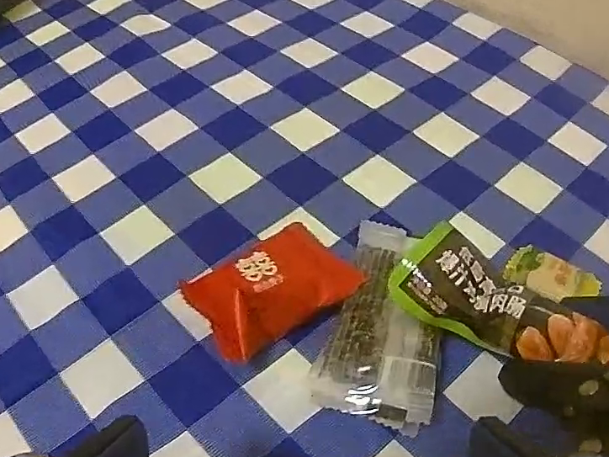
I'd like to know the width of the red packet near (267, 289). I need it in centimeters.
3.6 cm.
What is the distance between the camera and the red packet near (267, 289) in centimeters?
24.1 cm.
